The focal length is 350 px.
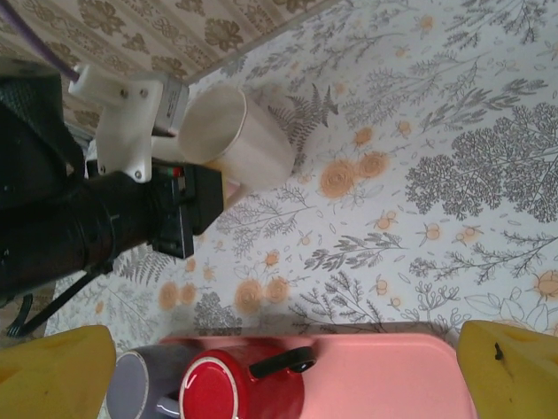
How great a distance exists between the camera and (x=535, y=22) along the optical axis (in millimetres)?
318

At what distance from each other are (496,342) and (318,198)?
322 millimetres

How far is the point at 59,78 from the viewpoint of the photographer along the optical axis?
0.164 m

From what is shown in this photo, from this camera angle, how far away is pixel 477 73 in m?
0.334

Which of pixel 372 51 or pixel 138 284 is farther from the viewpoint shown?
pixel 138 284

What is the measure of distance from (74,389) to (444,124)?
35.7cm

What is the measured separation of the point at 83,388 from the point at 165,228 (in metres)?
0.177

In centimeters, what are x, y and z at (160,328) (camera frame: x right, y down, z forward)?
(-16.4, 16.5, 48.0)

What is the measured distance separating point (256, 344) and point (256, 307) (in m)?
0.042

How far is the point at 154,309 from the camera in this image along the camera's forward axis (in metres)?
0.500

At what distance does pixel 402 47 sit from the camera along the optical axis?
393mm

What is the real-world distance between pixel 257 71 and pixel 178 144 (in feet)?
0.850

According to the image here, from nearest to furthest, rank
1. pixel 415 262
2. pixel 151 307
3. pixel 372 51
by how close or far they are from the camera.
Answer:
pixel 415 262
pixel 372 51
pixel 151 307

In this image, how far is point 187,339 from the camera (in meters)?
0.429

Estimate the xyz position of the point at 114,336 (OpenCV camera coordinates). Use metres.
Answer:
(-0.255, 0.197, 0.535)

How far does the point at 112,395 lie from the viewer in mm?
361

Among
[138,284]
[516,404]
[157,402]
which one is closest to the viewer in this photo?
[516,404]

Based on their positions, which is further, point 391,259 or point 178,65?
point 178,65

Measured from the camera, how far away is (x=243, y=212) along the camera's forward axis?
0.458 m

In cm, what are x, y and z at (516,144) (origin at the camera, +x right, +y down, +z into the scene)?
(20.7, -5.6, 29.5)

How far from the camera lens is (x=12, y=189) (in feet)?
0.520

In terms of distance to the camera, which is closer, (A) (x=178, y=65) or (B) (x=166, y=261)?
(B) (x=166, y=261)

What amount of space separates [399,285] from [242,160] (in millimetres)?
188
